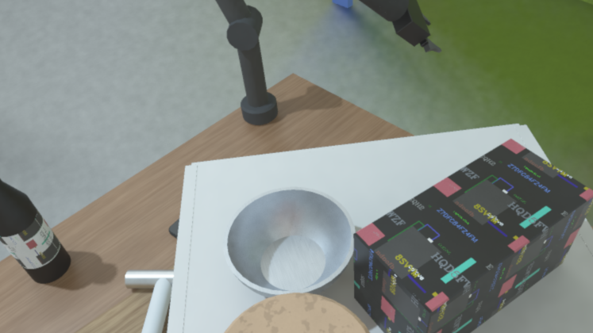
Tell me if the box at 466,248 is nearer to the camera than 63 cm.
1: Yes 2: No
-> 1
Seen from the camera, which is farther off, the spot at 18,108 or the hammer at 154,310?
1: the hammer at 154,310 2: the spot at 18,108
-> 2
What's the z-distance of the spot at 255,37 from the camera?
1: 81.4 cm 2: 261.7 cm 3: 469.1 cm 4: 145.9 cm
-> 1
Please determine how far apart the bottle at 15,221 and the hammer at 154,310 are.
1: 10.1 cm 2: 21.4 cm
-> 2
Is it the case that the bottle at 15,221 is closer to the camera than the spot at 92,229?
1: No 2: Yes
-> 2
